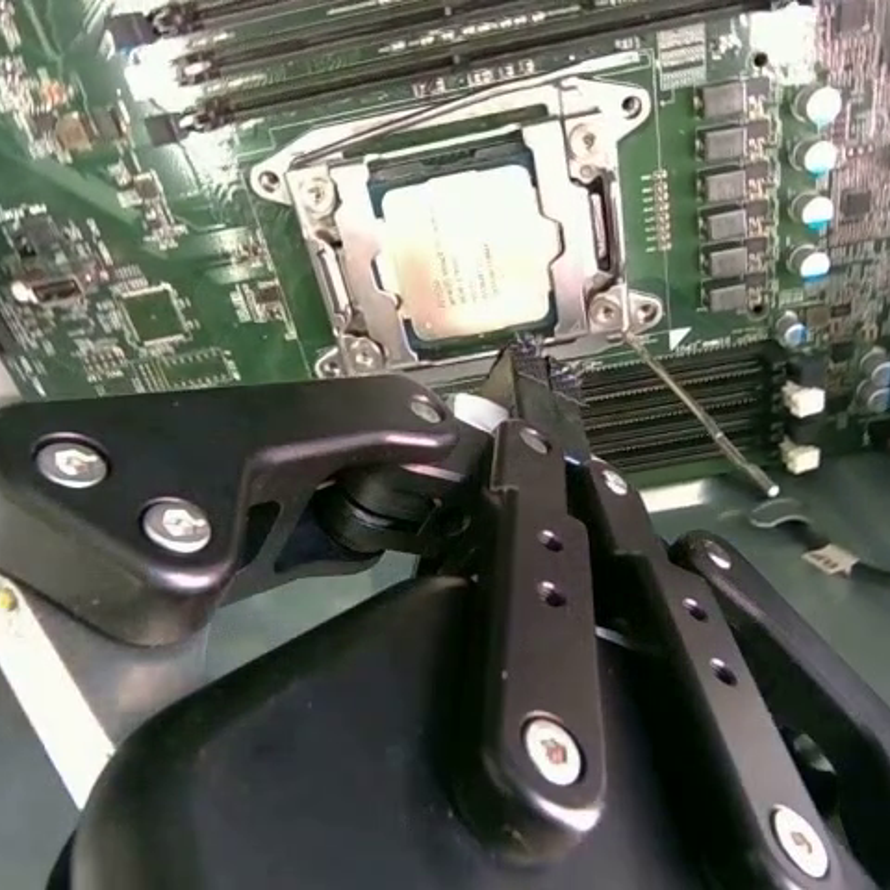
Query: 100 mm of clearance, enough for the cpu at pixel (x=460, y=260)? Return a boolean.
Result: True
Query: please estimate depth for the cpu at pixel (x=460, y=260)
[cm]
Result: 19
